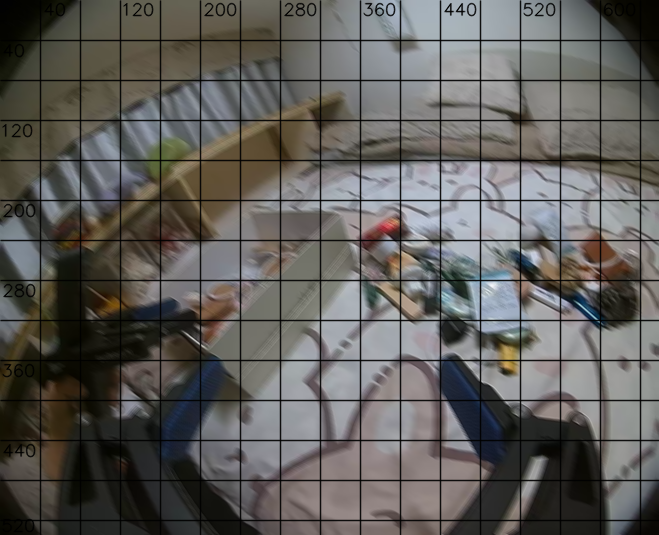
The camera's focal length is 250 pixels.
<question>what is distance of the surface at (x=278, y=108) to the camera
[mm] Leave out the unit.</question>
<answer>1171</answer>
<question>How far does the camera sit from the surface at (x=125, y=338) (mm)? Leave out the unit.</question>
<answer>155</answer>
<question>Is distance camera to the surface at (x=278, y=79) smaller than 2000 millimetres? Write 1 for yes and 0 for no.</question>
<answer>1</answer>
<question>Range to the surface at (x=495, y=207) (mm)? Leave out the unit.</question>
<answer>446</answer>
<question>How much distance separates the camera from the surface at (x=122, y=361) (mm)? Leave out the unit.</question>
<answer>146</answer>
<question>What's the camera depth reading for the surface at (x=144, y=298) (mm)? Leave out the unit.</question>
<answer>646</answer>
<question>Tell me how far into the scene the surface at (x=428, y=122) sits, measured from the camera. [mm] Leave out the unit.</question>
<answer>722</answer>
